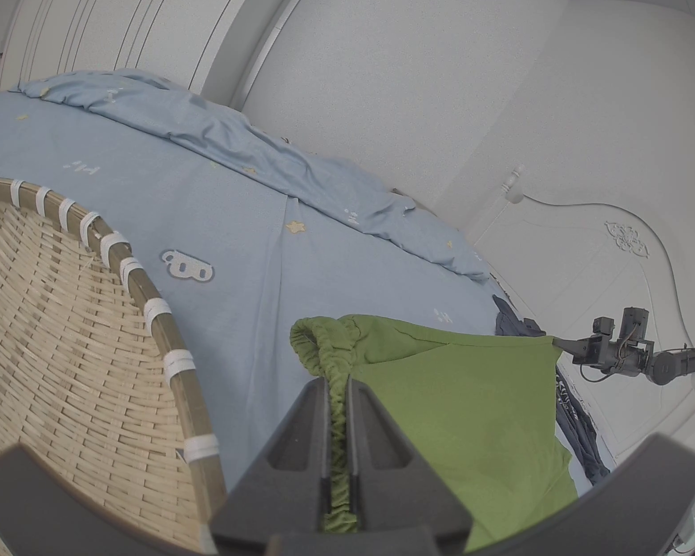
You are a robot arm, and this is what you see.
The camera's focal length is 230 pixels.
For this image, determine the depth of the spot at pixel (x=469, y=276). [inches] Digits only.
29.4
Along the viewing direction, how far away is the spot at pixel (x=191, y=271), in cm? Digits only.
18.2
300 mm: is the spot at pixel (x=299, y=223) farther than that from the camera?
yes
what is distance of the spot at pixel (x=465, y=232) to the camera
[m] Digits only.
1.322
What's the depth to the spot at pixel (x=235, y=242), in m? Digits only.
0.244
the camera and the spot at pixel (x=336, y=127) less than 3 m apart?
yes
